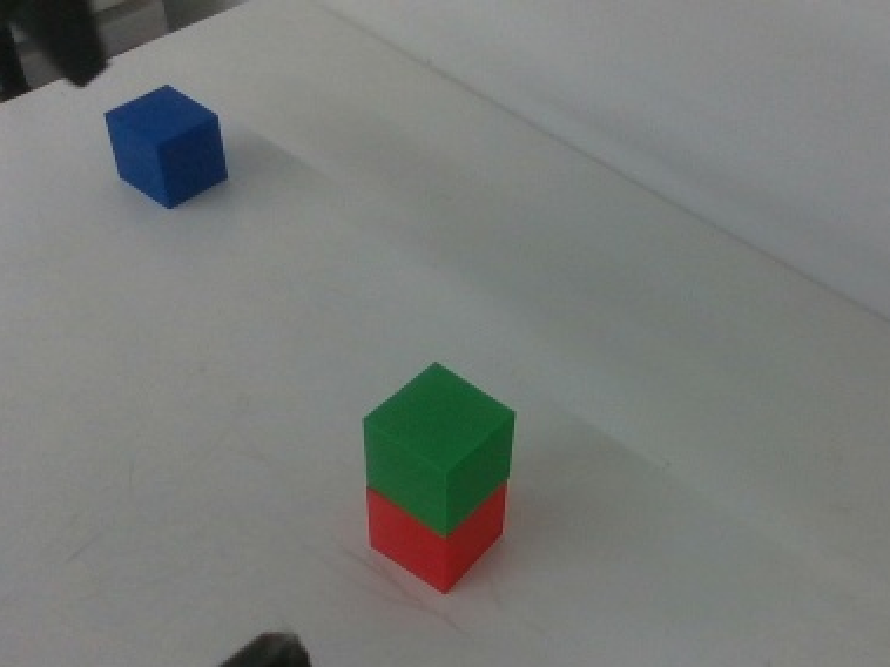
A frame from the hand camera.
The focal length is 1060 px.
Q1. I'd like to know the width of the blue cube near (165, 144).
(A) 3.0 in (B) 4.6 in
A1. (A)

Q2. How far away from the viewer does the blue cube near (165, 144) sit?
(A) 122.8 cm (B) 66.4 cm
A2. (B)

